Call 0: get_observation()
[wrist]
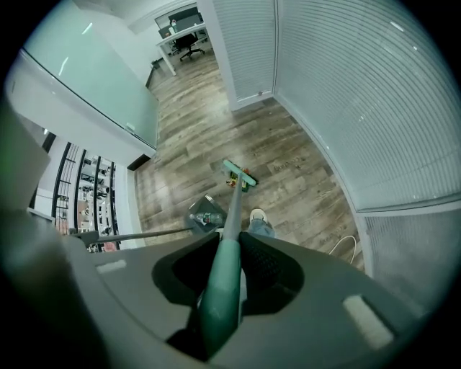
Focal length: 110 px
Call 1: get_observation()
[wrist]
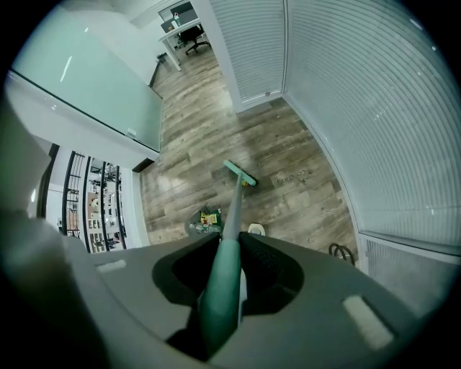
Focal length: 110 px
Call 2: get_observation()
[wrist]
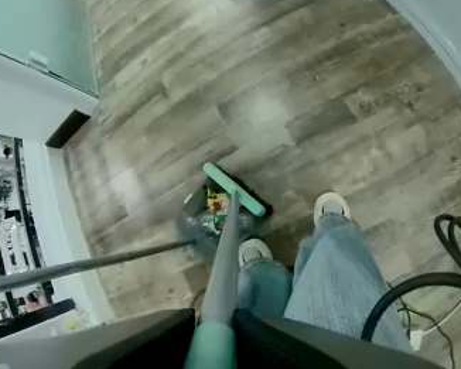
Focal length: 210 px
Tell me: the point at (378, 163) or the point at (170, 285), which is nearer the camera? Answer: point at (378, 163)
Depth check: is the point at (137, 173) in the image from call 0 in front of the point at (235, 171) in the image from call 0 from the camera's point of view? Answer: No.
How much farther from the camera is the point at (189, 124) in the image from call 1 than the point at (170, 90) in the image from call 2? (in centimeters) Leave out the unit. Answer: 14.5
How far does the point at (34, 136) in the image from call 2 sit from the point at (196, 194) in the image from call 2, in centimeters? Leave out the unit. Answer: 94.7
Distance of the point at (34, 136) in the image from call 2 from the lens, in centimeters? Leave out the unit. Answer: 85.6
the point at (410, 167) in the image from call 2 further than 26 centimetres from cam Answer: Yes.
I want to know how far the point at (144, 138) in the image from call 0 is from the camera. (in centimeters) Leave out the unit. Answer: 84.4
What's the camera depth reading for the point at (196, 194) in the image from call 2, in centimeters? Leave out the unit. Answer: 71.3
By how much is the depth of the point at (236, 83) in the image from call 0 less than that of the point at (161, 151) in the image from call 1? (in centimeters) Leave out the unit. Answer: 31.0
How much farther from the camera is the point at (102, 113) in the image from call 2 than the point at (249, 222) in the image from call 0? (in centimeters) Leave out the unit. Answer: 26.6
